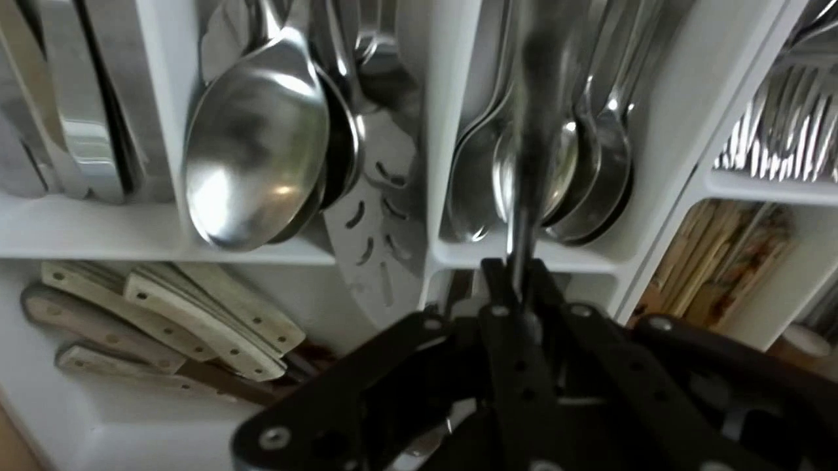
Q1. Say which is more distant from the camera: the silver spoon at (536, 118) or the big shiny spoon at (256, 140).
A1. big shiny spoon

Q2. Width of the big shiny spoon at (256, 140) please. Report lengths in centimetres.
A2. 5.6

Q3. Quick question, how long is the big shiny spoon at (256, 140)? Report lengths in centimetres.
A3. 9.1

